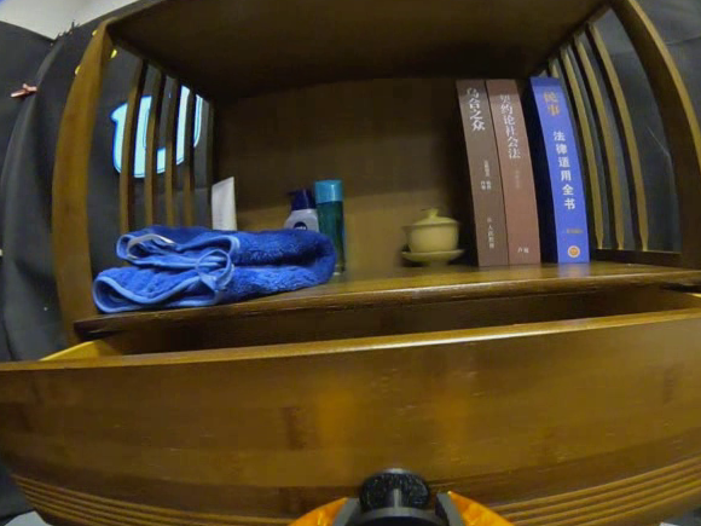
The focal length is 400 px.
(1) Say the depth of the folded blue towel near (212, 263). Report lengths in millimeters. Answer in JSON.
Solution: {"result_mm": 284}
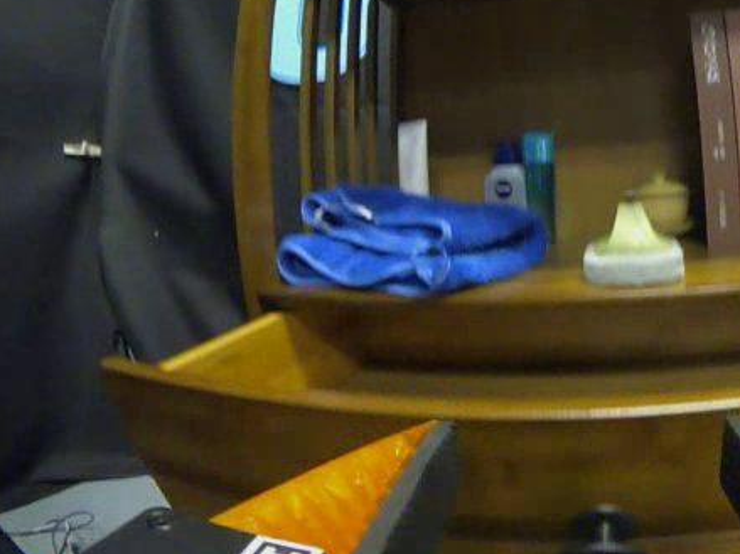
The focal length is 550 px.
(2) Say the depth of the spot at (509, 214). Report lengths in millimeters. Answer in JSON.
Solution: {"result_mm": 455}
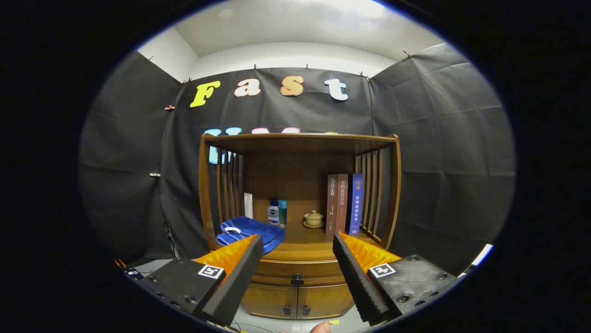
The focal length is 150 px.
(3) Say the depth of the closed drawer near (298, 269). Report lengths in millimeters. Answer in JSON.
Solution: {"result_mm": 343}
